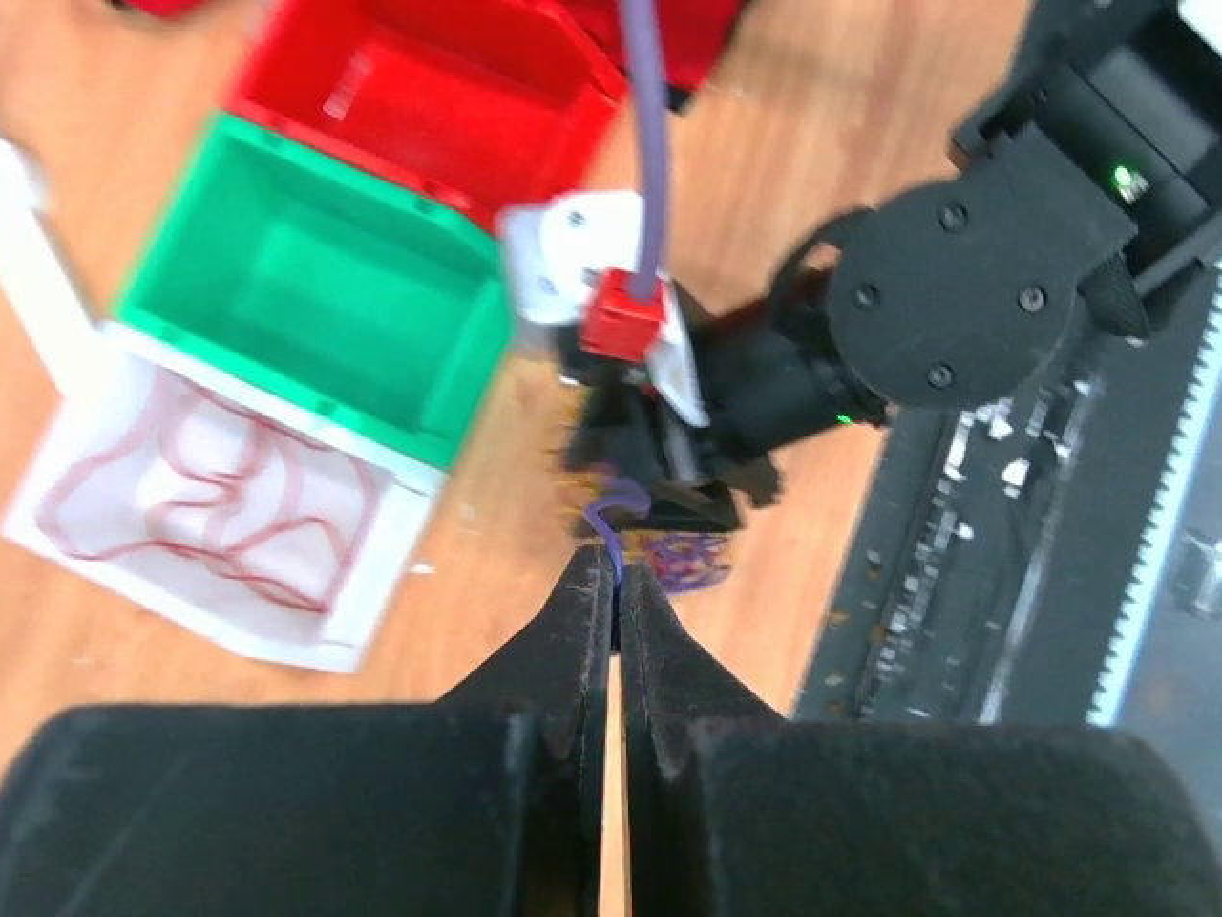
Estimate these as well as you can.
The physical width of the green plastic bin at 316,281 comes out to 119 mm.
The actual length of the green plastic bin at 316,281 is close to 182 mm.
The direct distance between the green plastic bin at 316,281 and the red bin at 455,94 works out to 141 mm.
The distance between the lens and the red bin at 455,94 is 498 mm.
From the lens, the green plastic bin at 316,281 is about 492 mm away.
